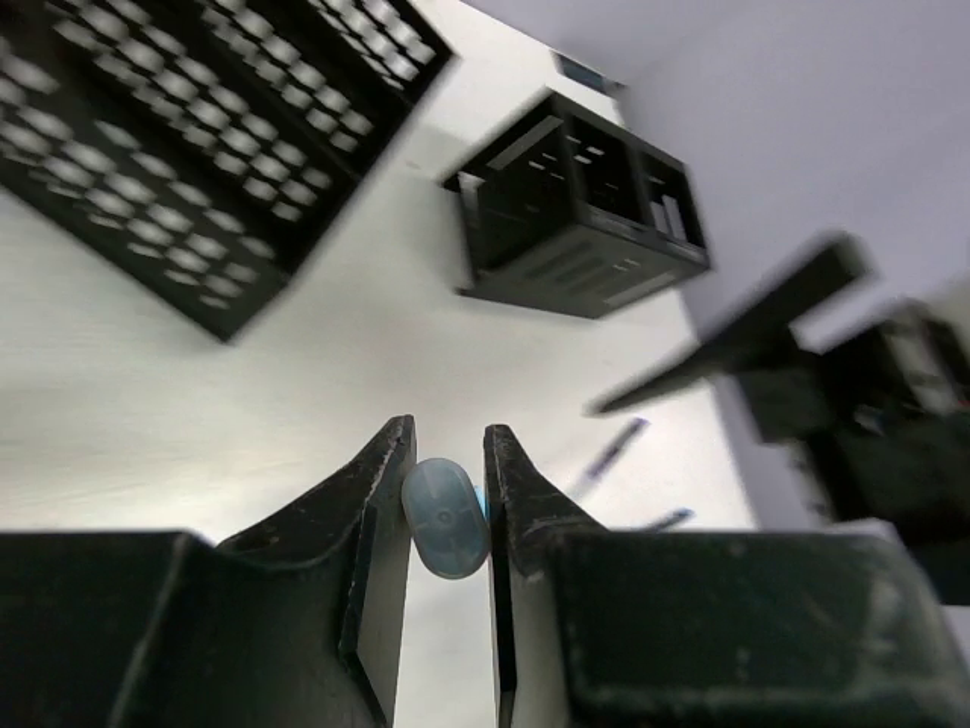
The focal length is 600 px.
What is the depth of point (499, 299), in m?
0.50
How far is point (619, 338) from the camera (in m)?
0.62
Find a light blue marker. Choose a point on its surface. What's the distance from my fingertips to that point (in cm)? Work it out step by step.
Where the fingertips would meet: at (452, 437), depth: about 14.9 cm
Light blue marker: at (443, 520), depth: about 11.4 cm
Forward = object depth - fingertip depth = 11.4 - 14.9 = -3.5 cm
Right of the fingertips: about 0.0 cm
Down from the fingertips: about 1.2 cm
Distance = sqrt(forward^2 + right^2 + down^2) = sqrt((-3.5)^2 + 0.0^2 + 1.2^2) = 3.7 cm
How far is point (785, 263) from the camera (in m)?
0.71
